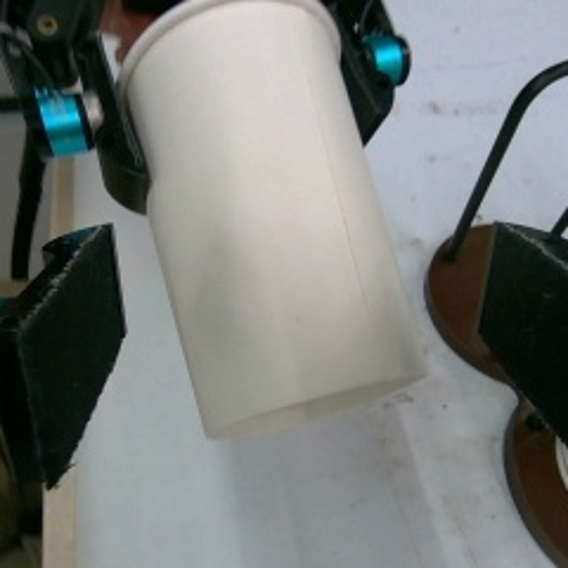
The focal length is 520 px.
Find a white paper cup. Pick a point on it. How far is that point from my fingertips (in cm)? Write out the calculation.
Where the fingertips would meet: at (300, 313), depth ~ 11.2 cm
White paper cup: at (292, 313), depth ~ 10.9 cm
Ahead = object depth - fingertip depth = 10.9 - 11.2 = -0.3 cm
Right of the fingertips ~ -0.2 cm
Down from the fingertips ~ 0.0 cm
Distance = sqrt(ahead**2 + right**2 + down**2) = sqrt((-0.3)**2 + (-0.2)**2 + 0.0**2) = 0.4 cm
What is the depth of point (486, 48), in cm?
46.6
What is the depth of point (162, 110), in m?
0.117
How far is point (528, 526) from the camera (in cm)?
22.2
